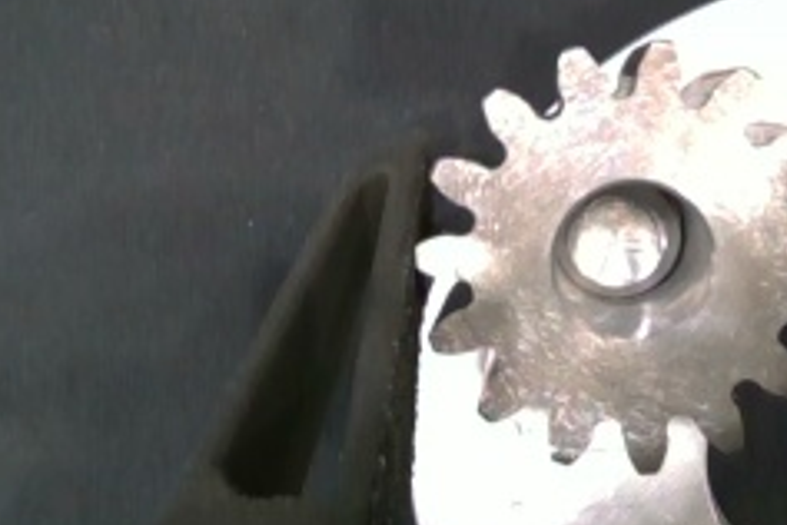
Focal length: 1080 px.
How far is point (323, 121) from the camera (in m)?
0.157
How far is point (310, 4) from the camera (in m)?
0.154
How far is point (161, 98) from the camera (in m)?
0.159
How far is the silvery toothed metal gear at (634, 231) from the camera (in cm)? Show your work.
Physical size ≈ 3.7 cm
Opposite edges: (618, 428), (650, 44)
Size in the image = sqrt((650 - 618)^2 + (428 - 44)^2) = 385 px
Depth = focal length * physical size / size in the image = 1080 * 3.7 / 385 = 10.4 cm
